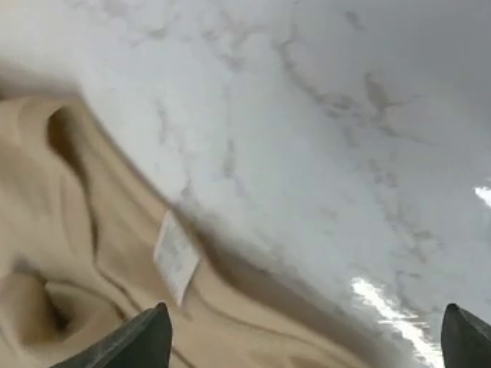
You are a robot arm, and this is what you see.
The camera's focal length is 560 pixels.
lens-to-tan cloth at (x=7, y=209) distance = 11 inches
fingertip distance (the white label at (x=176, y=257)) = 4 inches
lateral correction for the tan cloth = Left
